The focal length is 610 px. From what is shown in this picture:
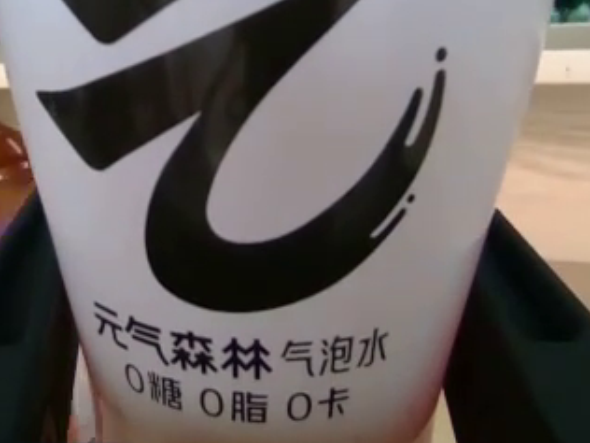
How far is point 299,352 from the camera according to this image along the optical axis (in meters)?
0.074

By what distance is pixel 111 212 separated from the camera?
0.219 feet

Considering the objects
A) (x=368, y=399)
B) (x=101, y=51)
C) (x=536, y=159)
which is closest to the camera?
(x=101, y=51)

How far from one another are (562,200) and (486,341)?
16.32 inches

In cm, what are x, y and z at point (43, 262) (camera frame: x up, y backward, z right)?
(-0.6, -8.8, -3.8)

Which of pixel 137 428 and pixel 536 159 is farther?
pixel 536 159

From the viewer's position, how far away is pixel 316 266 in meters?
0.068

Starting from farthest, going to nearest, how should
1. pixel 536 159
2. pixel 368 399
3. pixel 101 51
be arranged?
pixel 536 159 → pixel 368 399 → pixel 101 51

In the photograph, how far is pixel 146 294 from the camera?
0.071m

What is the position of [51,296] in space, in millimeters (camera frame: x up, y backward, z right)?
(-11, -83, -35)

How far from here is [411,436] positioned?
9.5 cm

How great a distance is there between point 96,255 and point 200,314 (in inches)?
0.58

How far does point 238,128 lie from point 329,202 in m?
0.013

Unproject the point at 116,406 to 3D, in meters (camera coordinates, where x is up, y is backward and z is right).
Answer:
(-0.027, -0.087, -0.026)

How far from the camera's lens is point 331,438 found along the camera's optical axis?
0.084 m

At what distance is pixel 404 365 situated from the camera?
83 mm

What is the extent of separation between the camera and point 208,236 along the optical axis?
0.066 m

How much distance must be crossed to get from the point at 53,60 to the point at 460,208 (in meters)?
0.048

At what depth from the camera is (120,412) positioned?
0.087 m

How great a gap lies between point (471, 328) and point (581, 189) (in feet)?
1.345

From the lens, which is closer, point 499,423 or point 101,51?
point 101,51

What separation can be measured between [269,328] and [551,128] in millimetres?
422

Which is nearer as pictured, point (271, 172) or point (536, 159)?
point (271, 172)
